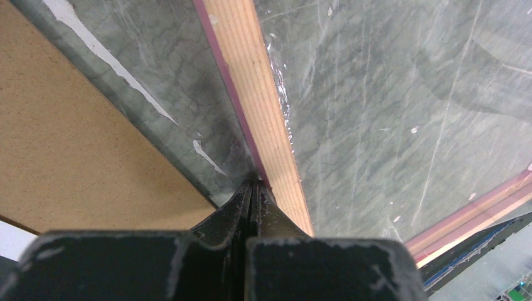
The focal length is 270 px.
To bring the tool in line with the brown backing board located at 89,179, nudge it left.
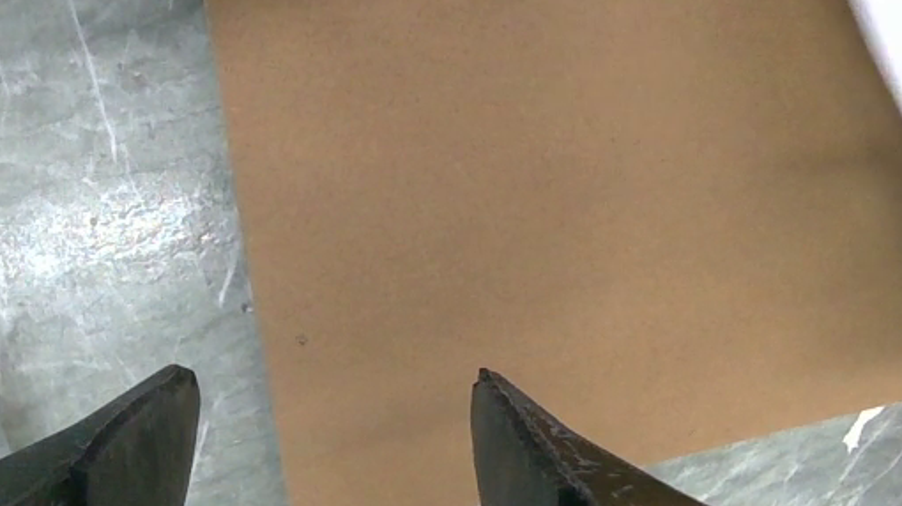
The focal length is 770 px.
To bring the tool in line with the brown backing board located at 586,179, nudge it right.
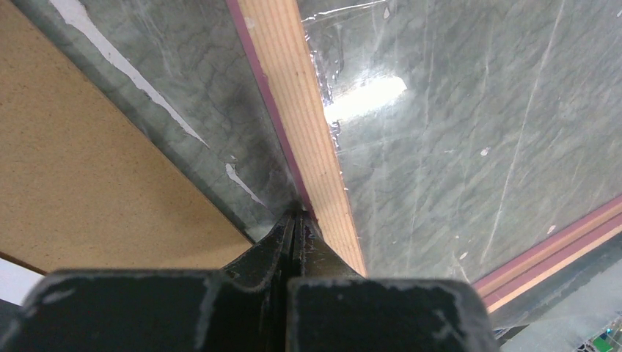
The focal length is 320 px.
To bring the tool in line with the brown backing board located at 102,208, nudge it left.
